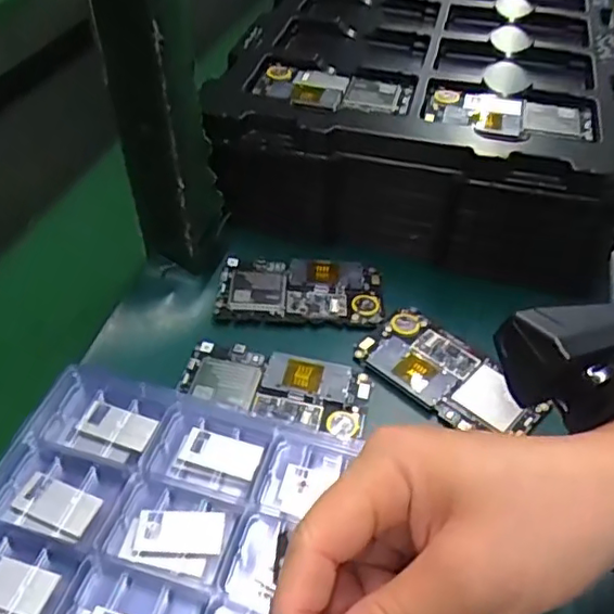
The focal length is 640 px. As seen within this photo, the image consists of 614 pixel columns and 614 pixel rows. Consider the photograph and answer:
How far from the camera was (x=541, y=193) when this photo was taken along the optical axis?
1.462 feet

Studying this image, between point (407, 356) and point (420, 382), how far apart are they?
0.076 ft

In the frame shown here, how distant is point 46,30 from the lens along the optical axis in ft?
2.626

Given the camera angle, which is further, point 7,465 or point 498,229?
point 498,229

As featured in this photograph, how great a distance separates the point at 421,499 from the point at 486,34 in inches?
23.30

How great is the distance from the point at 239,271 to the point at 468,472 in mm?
336

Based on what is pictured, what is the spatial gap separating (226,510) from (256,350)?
0.138 m

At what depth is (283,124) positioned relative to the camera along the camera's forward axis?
0.465 metres

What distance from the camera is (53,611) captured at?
29.6cm

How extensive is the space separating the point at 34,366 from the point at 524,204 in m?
0.452

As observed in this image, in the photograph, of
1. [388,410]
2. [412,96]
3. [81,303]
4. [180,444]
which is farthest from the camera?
[81,303]

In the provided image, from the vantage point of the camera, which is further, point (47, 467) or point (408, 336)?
point (408, 336)

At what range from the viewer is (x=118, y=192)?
0.512 m

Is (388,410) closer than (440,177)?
Yes

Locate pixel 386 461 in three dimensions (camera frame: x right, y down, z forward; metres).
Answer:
(0.025, 0.048, 0.196)

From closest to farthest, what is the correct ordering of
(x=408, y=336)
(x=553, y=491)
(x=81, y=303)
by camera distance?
(x=553, y=491), (x=408, y=336), (x=81, y=303)

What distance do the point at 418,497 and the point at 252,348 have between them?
0.268 meters

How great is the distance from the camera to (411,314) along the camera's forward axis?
47.1cm

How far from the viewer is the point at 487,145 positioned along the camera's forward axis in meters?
0.446

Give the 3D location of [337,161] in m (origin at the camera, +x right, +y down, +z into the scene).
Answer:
(0.023, -0.109, 0.473)

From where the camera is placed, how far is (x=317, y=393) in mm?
421

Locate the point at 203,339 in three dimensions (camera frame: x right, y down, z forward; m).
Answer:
(-0.074, 0.023, 0.452)

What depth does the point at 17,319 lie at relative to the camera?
59.0 cm
